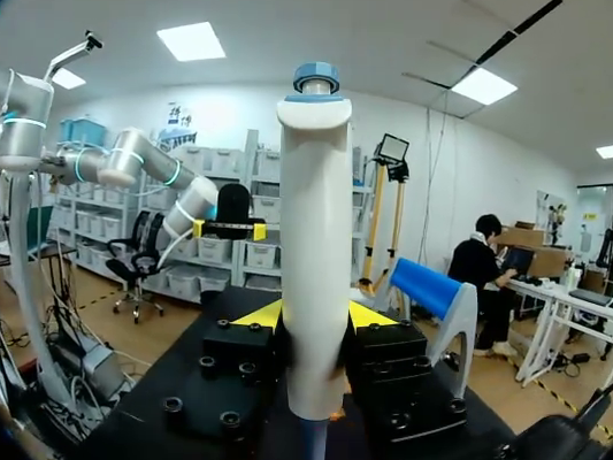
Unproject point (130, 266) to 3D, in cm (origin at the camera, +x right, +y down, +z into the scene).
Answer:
(-150.5, 33.4, 166.2)

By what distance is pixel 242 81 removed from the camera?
2536mm

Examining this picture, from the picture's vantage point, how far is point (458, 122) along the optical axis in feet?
8.593

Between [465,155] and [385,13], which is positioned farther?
[465,155]

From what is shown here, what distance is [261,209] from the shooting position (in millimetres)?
2139

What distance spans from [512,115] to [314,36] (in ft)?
8.728

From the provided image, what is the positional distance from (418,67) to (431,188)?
1.462 m

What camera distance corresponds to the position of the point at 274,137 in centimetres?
259.3

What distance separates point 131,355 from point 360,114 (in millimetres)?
3248

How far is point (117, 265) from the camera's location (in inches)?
63.66

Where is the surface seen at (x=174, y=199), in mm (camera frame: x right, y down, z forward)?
(-1331, -287, 2166)

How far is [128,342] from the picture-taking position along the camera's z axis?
132.1cm

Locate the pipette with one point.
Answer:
(314,258)

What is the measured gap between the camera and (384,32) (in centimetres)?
141.3

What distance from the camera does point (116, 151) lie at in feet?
1.760

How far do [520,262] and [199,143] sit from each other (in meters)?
3.605

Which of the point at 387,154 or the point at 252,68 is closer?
the point at 387,154
